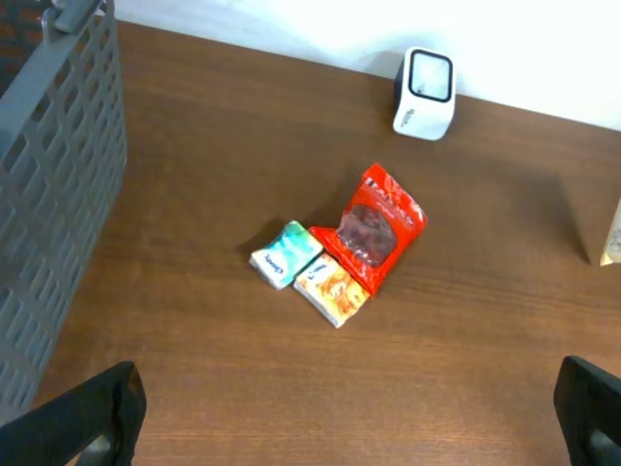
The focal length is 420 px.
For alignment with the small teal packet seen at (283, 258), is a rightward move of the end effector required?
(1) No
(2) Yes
(1) No

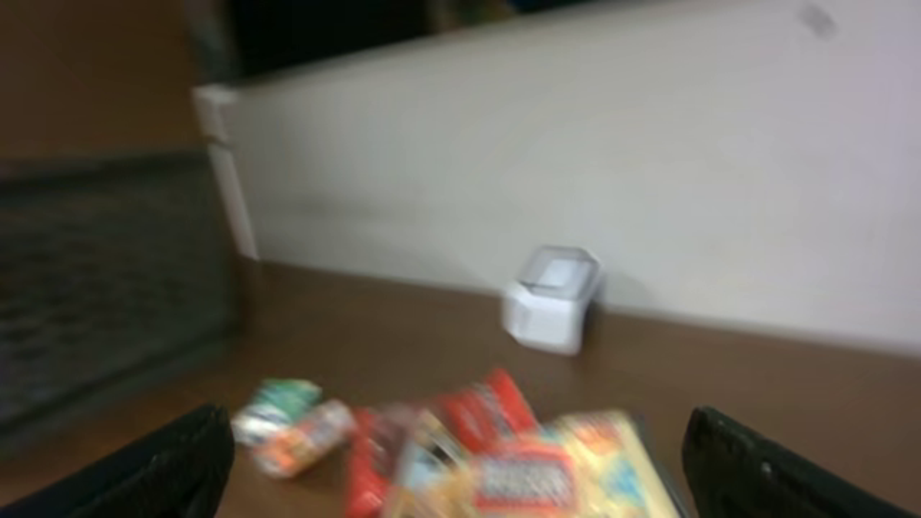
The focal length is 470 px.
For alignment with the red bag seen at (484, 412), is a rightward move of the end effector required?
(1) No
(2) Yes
(2) Yes

